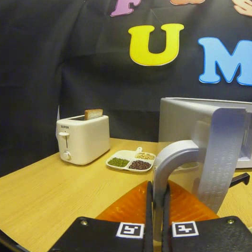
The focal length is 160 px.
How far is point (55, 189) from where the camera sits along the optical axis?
319 millimetres

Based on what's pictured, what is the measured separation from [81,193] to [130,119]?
563mm

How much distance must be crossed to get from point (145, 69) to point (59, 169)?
653 mm

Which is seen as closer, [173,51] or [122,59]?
[173,51]

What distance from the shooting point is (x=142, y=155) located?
0.560m

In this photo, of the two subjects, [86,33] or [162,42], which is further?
[86,33]

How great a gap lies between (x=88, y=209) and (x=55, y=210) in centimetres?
6.8

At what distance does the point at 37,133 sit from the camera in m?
0.784

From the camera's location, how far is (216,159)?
99 millimetres

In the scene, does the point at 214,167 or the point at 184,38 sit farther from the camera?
the point at 184,38

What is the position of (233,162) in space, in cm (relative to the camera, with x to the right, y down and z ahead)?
(8.2, 3.5, 9.8)

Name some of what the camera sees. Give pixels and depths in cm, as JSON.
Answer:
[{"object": "white microwave door", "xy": [222, 157], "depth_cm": 9.8}]

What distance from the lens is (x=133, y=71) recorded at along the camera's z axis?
77.1 cm

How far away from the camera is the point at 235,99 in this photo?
0.599m

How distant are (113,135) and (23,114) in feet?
1.710

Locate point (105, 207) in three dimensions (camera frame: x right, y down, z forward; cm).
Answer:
(-5.0, 18.8, 27.7)

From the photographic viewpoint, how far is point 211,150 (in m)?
0.097

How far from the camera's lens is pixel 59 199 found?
0.918ft
